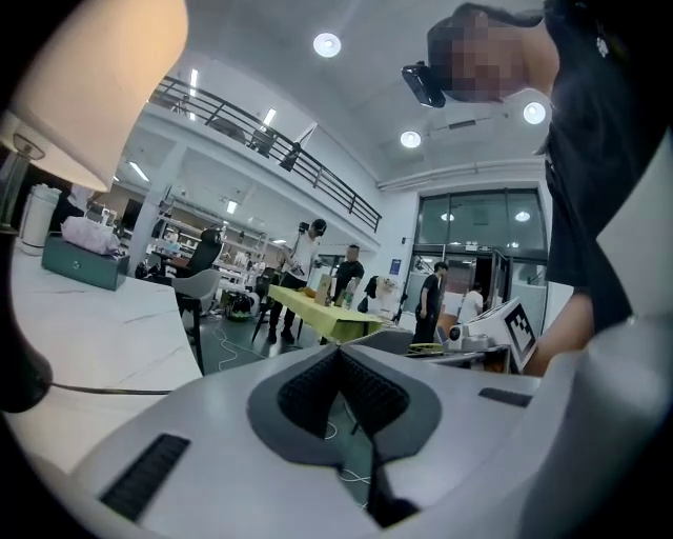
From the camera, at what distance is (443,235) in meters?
3.815

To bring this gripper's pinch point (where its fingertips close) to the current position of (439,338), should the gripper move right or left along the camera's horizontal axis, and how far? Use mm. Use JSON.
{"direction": "right", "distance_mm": 773}

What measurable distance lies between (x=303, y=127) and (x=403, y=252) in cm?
480.0

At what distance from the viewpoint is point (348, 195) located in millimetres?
4104

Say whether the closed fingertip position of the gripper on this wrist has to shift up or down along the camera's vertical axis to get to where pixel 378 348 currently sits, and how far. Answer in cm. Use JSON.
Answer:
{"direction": "down", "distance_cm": 26.5}

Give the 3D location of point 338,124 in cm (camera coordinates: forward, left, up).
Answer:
(346.8, -7.7, 396.8)

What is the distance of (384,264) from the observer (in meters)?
4.577

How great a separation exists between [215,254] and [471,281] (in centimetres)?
467.4

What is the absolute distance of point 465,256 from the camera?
3.265 metres

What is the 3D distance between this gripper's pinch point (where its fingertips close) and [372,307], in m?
4.397

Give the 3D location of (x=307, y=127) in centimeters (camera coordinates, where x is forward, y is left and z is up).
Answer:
(382.6, 83.4, 427.4)

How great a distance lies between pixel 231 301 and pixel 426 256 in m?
4.508

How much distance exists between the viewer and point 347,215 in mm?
3800

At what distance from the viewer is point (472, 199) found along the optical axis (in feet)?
11.106

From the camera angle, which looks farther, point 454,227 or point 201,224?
point 201,224

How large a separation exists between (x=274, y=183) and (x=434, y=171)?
13.535 ft

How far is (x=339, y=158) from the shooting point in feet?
12.749

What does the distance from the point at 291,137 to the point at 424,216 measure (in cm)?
495.5

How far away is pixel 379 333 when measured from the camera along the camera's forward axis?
1.852 ft

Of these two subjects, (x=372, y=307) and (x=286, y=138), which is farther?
(x=372, y=307)

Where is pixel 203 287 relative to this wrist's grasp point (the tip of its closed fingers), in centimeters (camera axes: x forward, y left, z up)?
(85.8, 97.3, -8.2)

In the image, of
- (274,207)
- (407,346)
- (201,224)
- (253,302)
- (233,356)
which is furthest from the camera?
(201,224)

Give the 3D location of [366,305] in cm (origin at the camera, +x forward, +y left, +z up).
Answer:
(438.2, -88.1, -102.9)

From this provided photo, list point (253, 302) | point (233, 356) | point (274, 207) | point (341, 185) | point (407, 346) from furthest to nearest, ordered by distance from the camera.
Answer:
point (341, 185), point (274, 207), point (253, 302), point (233, 356), point (407, 346)

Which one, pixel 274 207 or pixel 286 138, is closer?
pixel 286 138

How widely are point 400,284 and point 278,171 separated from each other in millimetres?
3863

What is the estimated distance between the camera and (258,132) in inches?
94.89
